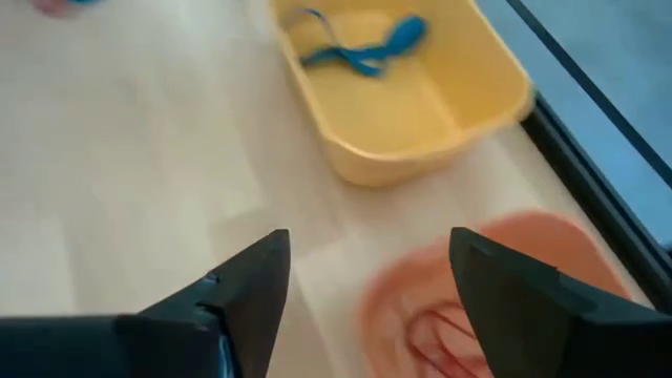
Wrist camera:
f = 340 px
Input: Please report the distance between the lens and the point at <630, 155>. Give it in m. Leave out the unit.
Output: 1.368
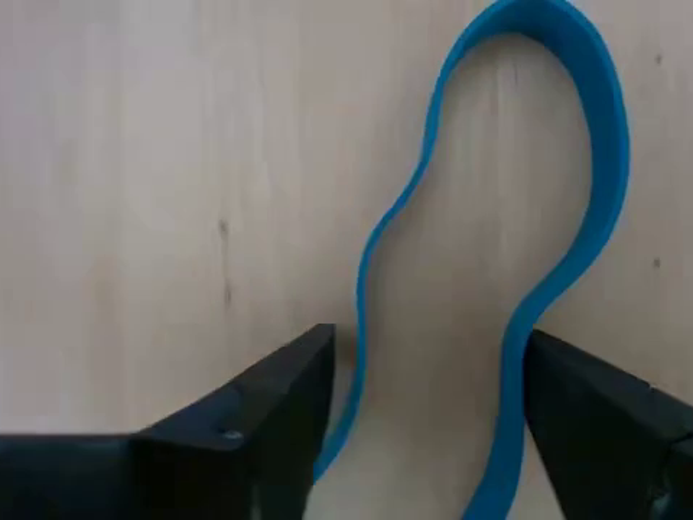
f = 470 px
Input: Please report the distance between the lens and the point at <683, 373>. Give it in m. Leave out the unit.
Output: 0.095
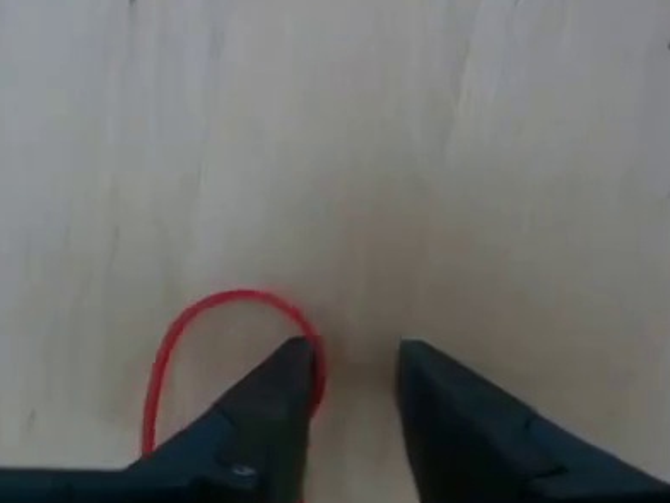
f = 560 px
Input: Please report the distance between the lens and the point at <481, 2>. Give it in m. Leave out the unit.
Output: 0.097
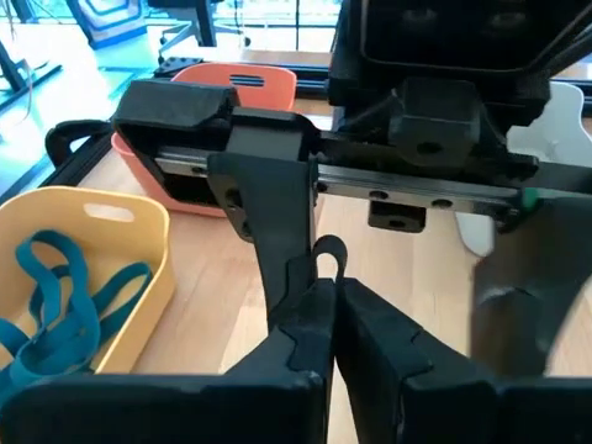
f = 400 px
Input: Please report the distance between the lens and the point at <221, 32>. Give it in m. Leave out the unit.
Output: 2.820
